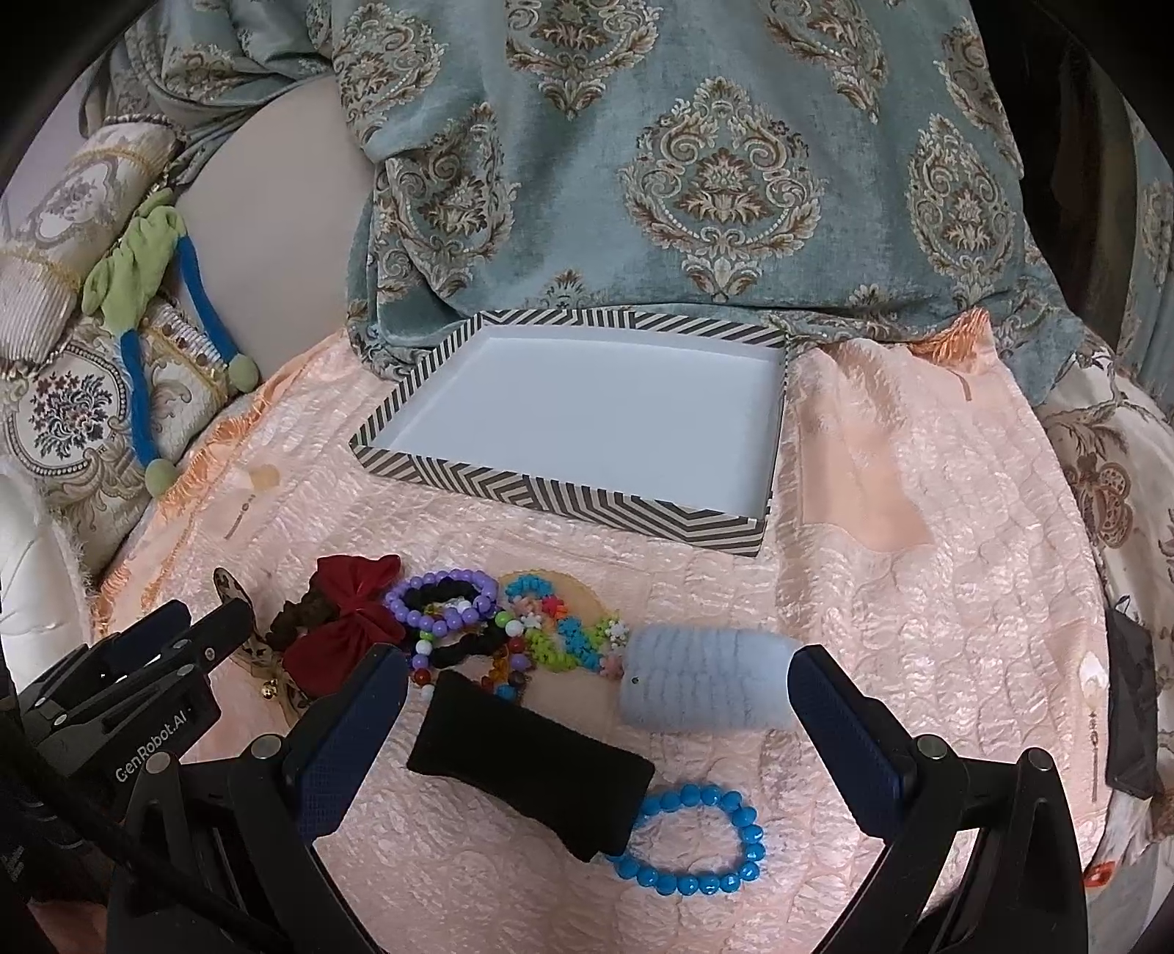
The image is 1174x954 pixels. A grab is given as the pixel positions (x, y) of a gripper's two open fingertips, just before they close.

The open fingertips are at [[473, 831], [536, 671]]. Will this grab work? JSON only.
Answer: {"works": true}

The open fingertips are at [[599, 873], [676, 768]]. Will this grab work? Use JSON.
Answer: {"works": false, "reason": "slips"}

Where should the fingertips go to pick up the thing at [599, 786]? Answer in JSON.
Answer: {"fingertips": [[497, 823], [558, 702]]}

